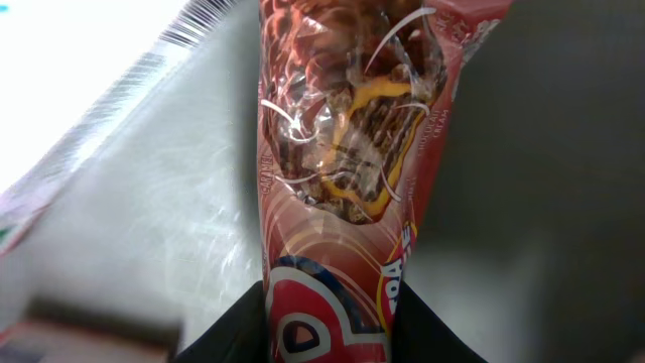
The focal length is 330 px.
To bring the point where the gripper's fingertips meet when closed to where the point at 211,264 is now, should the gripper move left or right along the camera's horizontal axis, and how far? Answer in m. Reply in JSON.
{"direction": "left", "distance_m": 0.036}

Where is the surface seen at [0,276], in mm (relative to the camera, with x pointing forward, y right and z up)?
(107, -106, -31)

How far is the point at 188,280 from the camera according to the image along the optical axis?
10.9 cm

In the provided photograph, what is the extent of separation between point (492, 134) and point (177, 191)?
97 mm

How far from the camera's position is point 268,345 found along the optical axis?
0.075 metres

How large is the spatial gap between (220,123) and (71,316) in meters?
0.086

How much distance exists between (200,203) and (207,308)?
0.124 ft

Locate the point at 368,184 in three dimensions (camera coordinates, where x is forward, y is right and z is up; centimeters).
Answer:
(6.3, 0.8, 0.0)

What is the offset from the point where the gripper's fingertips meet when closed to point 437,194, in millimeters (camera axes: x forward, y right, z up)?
(7, 36, 30)

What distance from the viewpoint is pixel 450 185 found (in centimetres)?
10.1

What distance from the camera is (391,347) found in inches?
2.69

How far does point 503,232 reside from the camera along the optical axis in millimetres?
105

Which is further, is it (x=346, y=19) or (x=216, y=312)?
(x=216, y=312)

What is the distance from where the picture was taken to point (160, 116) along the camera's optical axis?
0.094 m

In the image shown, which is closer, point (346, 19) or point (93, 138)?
point (346, 19)

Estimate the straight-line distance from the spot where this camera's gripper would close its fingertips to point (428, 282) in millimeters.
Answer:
38

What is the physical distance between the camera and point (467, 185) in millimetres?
101

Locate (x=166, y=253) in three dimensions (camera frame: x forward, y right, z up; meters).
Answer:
(0.106, -0.051, -0.023)

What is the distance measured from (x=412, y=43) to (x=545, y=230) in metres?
0.081

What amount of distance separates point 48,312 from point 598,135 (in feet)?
0.608

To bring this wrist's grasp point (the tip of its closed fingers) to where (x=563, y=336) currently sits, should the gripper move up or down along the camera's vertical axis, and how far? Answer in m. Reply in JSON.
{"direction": "down", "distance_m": 0.019}

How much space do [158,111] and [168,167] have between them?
0.055 ft

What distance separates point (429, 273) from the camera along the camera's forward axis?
0.108m

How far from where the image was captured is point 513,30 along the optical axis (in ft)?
0.294
